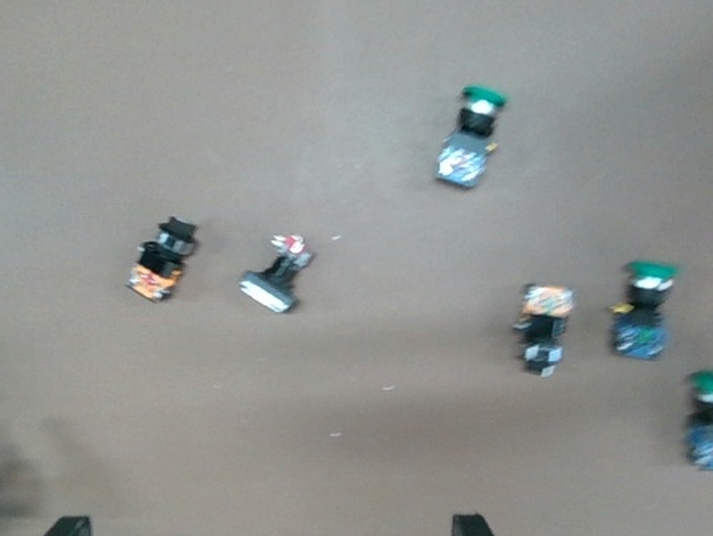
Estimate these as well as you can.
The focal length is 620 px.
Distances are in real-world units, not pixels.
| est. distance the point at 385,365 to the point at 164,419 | 0.22 m. |
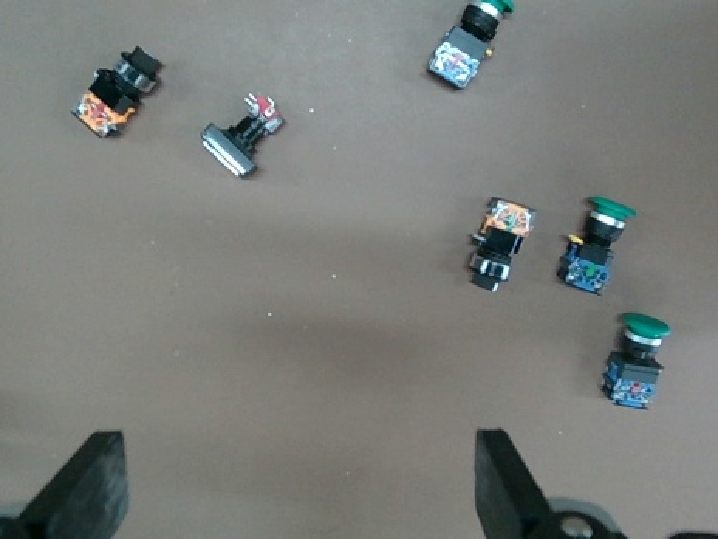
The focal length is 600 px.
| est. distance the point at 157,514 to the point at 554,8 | 0.59 m. |
